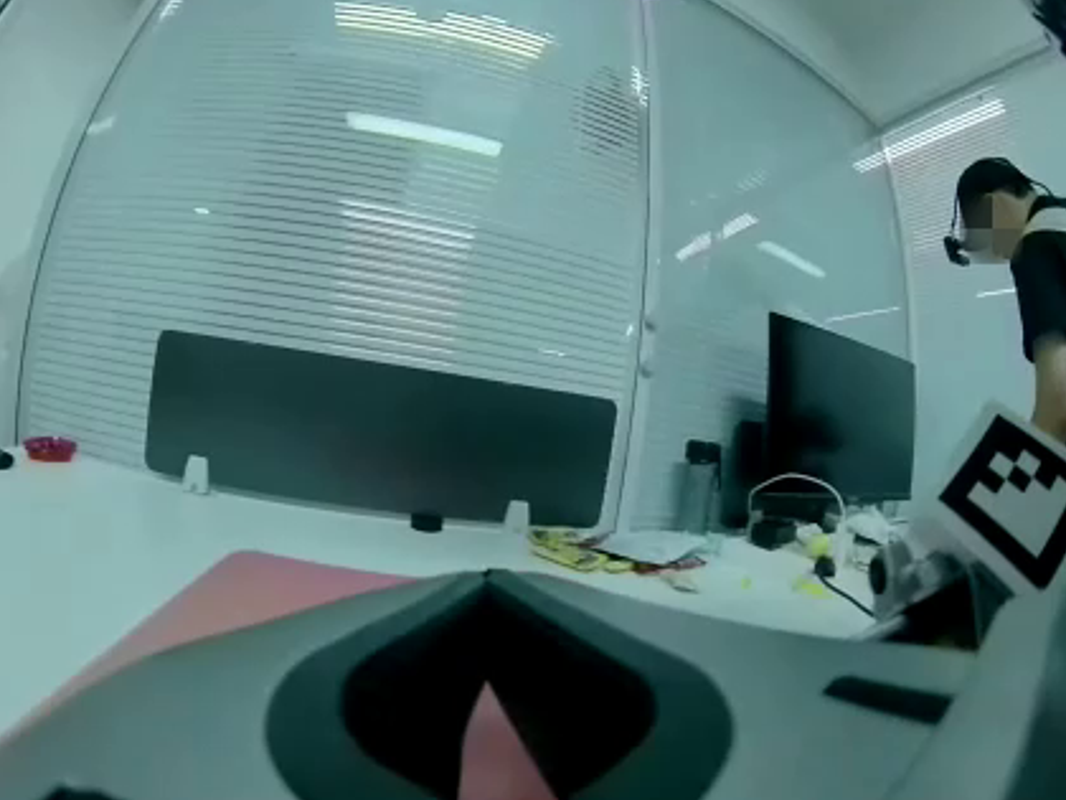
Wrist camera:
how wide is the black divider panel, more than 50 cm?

no

